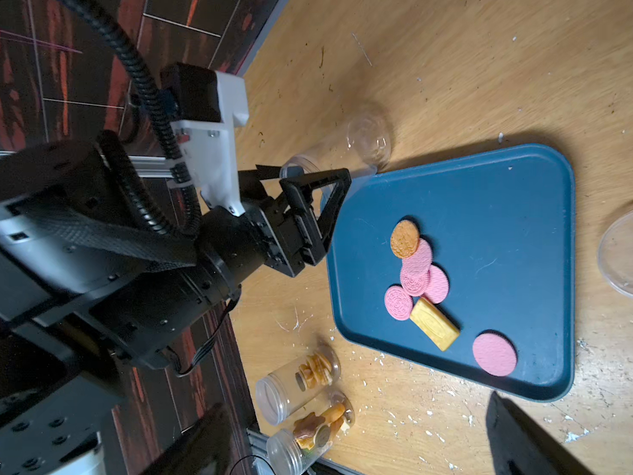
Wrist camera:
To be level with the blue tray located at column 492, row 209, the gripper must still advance 20 cm.
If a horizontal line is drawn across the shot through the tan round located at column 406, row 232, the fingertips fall below it.
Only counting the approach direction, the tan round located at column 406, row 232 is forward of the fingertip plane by 25 cm.
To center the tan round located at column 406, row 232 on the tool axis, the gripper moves 6 cm to the right and 4 cm down.
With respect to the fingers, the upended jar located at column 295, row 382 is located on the left.
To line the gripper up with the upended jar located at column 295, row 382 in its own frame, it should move 9 cm to the left and 27 cm down.
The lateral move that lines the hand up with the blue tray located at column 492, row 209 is 13 cm to the right.
